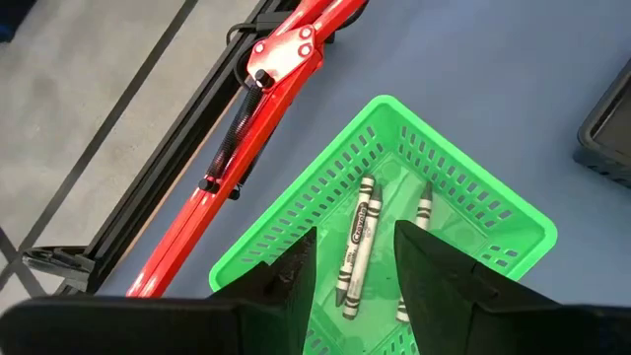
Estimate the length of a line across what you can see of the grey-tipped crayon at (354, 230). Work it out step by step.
Real size ~ 9.3 cm
Edge pixels: (336, 306), (369, 174)
Size in the image = sqrt((369 - 336)**2 + (306 - 174)**2) = 136 px
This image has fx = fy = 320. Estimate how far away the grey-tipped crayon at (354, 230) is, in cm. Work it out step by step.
Distance from the camera = focal length * real size / size in the image = 320 * 9.3 / 136 = 21.9 cm
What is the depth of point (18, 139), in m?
1.79
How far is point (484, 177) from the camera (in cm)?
15.7
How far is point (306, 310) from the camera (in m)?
0.08
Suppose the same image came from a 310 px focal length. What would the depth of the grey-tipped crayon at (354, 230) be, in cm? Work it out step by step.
Distance from the camera = focal length * real size / size in the image = 310 * 9.3 / 136 = 21.2 cm
